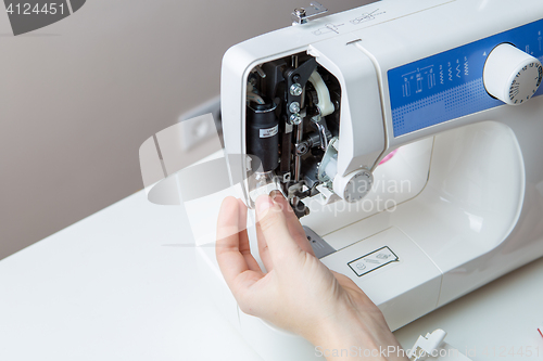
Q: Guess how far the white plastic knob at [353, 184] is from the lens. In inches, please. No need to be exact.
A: Close to 26 inches.
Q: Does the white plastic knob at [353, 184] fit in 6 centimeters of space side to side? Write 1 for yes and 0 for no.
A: 1
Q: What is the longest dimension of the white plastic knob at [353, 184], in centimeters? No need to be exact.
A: 4 centimeters.
